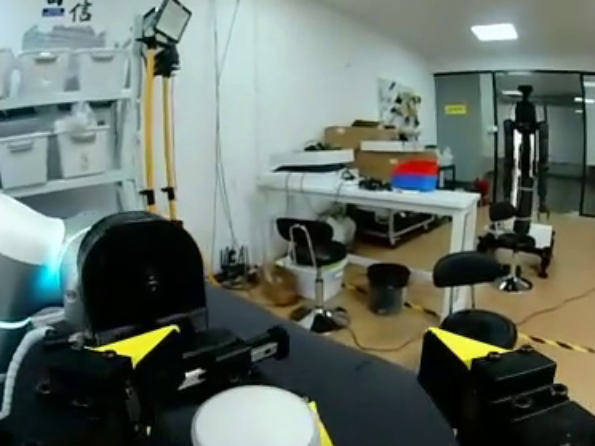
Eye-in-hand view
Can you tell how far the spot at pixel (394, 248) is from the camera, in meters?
3.14 m
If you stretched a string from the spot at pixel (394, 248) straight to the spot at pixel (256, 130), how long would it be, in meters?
1.68 m
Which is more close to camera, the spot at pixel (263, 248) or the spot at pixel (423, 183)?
the spot at pixel (423, 183)
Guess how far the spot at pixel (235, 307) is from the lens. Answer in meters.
0.58 m
